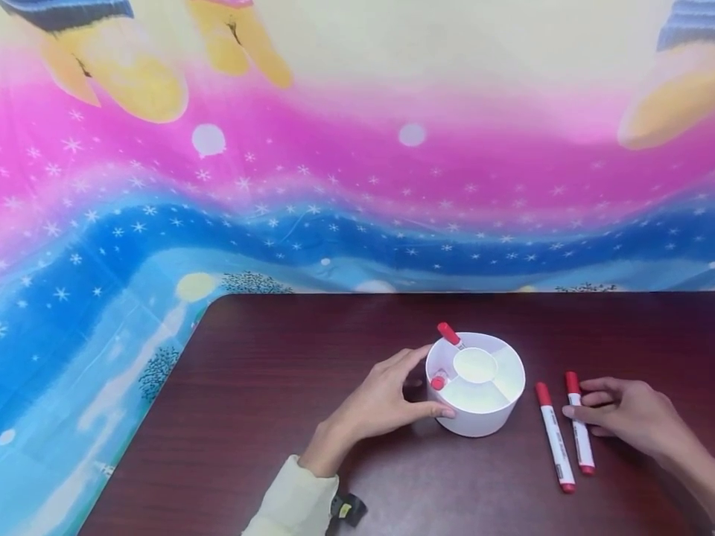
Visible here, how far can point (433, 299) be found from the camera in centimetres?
67.3

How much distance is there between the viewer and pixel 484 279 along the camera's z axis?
1.937 feet

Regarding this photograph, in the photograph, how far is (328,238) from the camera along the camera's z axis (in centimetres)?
57.5

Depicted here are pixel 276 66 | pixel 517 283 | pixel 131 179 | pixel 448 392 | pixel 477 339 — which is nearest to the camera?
pixel 276 66

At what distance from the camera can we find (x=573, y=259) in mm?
536

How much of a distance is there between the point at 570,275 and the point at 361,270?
14.32 inches

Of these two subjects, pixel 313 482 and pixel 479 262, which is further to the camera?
pixel 479 262

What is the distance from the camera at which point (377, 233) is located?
1.698ft

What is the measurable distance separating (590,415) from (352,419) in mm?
299

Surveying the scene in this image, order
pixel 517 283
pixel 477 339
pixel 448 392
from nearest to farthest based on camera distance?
1. pixel 448 392
2. pixel 477 339
3. pixel 517 283

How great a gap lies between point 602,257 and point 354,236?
0.396m

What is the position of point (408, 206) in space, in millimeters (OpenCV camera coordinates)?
(64, -87, 442)

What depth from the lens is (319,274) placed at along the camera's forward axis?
0.623 m

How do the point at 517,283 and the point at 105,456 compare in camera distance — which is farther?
the point at 517,283

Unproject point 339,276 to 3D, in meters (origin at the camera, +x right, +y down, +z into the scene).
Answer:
(-0.033, 0.018, 0.634)

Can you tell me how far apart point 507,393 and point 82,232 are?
58.9 centimetres

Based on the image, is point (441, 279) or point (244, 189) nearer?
point (244, 189)

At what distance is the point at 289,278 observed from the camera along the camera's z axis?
2.145 feet

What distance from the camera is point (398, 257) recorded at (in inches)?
21.84

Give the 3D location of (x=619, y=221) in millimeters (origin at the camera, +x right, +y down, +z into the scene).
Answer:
(337, -66, 439)

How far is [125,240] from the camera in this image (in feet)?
1.807

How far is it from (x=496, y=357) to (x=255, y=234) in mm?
382

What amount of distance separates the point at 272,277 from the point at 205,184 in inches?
10.00
